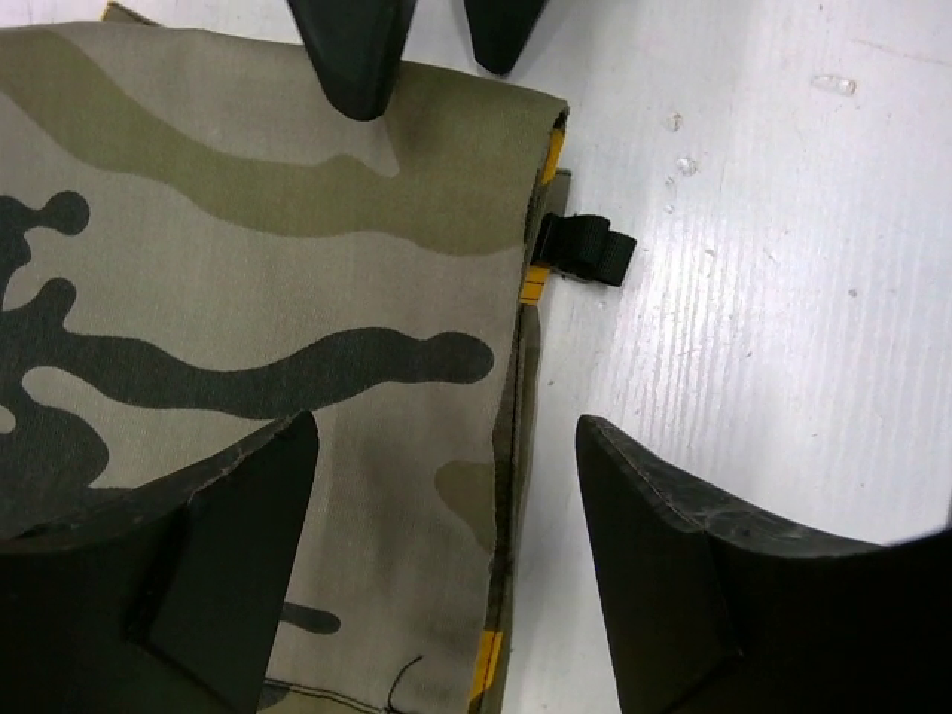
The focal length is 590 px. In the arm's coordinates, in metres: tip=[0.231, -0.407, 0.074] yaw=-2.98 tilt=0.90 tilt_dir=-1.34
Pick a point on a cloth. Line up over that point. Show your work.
Cloth: pixel (232, 259)
Where the gripper would land: (450, 423)
Error right in the image ≈ -0.065 m
Error up in the image ≈ 0.047 m
Image right, in the arm's axes = (cos(yaw), sin(yaw)) = (cos(-2.98), sin(-2.98)) = (-0.987, -0.161)
Image up, in the arm's axes = (-sin(yaw), cos(yaw)) = (0.161, -0.987)
Move = error right × image right + error up × image up = -0.065 × (-0.987, -0.161) + 0.047 × (0.161, -0.987) = (0.072, -0.036) m
New position = tip + move = (0.231, -0.407) + (0.072, -0.036) = (0.303, -0.443) m
Length of the move = √(0.072² + (-0.036)²) = 0.080 m
Lined up before moving (within 0.02 m)? 0.080 ≥ 0.02, so no
